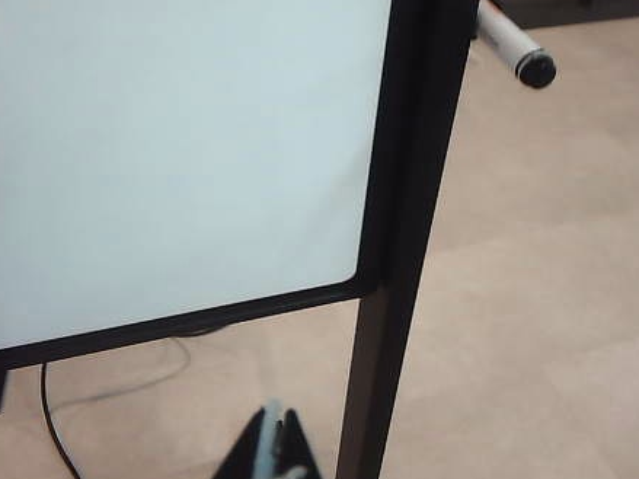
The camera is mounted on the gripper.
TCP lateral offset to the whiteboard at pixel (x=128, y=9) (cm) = left 8
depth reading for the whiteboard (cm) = 27
